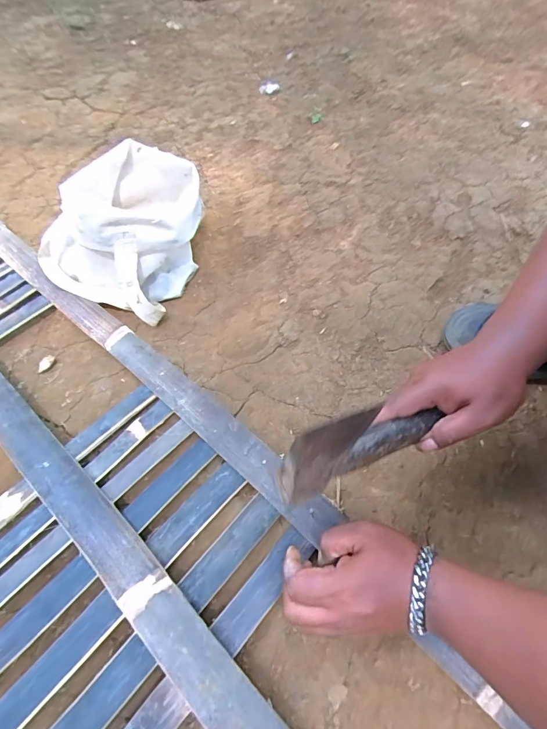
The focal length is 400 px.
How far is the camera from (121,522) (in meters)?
0.40

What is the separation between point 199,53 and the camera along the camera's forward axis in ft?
3.51

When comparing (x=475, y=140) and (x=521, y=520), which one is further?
(x=475, y=140)

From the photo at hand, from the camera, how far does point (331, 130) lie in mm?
852

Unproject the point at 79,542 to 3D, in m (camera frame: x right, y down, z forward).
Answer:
(-0.187, 0.172, 0.384)

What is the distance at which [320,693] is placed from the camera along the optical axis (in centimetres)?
34.9

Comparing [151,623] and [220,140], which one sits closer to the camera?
[151,623]

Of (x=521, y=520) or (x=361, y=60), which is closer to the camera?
(x=521, y=520)

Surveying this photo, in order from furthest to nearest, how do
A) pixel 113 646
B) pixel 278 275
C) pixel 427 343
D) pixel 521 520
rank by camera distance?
pixel 278 275 > pixel 427 343 > pixel 521 520 > pixel 113 646

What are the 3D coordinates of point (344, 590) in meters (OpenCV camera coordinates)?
(0.055, 0.178, 0.313)

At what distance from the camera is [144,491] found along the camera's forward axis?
0.43 meters

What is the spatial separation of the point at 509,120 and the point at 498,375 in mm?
778

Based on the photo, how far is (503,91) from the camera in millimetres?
888

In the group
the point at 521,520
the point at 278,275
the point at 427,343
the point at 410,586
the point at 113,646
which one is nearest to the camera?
the point at 410,586

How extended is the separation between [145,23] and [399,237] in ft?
3.63

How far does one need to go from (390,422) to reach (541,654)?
0.577 ft

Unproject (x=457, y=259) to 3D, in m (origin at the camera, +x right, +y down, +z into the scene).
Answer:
(0.286, -0.164, 0.621)

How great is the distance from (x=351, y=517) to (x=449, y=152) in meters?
0.73

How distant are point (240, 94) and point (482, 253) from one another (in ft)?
2.36

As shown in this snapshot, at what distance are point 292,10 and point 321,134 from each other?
0.74 meters

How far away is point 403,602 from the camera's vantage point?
12.52 inches

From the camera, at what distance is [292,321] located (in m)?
0.58

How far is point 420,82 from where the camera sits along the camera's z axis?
0.94 m
